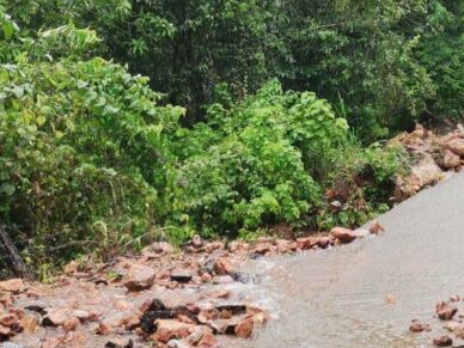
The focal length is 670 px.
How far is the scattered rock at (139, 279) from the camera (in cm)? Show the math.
Edges: (123, 278), (156, 278)
Real span ≈ 27.9 cm
Span in pixels = 156 - 123 = 33 px
Depth = focal length × real span / span in pixels = 670 × 27.9 / 33 = 566.5 cm
